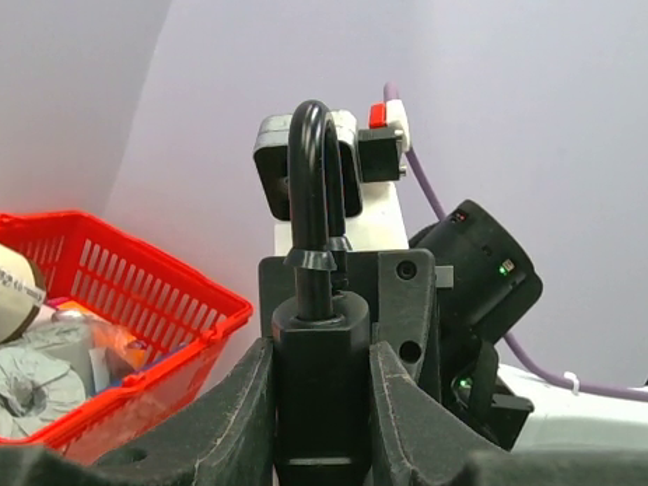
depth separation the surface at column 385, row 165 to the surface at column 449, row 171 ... 521 mm
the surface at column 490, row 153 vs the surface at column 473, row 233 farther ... the surface at column 490, row 153
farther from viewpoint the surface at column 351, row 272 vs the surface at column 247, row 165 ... the surface at column 247, row 165
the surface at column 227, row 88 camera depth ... 817 mm
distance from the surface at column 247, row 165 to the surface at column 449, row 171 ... 295 mm
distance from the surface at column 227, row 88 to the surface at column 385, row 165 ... 640 mm
